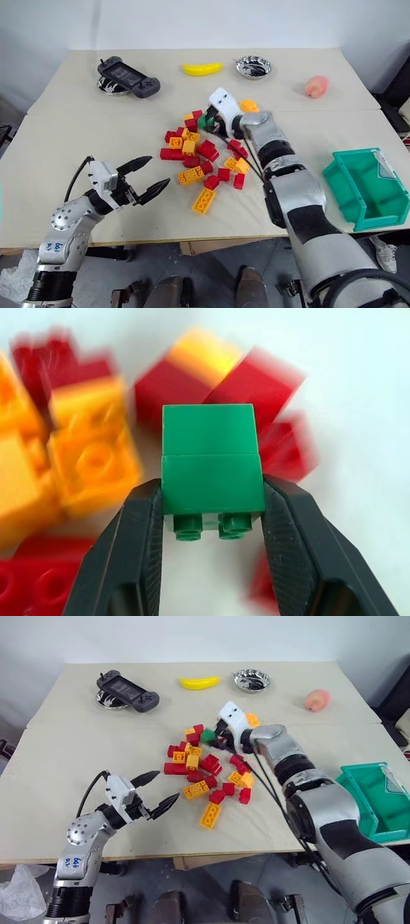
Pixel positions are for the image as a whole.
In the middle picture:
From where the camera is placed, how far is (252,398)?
0.13 meters

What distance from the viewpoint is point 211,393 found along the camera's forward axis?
13.4 centimetres

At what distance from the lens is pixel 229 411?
10.3cm

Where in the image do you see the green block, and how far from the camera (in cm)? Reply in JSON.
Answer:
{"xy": [210, 467], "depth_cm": 9.3}

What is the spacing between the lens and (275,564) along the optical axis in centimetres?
8.2

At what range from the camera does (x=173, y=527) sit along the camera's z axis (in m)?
0.10

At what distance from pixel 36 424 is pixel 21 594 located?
0.07 meters

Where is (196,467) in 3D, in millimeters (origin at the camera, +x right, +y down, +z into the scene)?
(-3, 2, 93)

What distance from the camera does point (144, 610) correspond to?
6.1cm

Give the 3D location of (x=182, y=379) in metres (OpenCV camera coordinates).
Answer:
(-0.010, -0.038, 0.137)

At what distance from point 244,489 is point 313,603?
37 mm

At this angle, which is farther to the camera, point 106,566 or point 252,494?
point 252,494

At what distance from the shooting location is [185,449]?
0.10 meters

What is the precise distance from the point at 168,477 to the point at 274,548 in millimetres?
37

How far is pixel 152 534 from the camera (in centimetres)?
6.9

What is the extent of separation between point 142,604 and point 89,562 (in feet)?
0.05

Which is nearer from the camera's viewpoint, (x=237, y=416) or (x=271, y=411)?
(x=237, y=416)
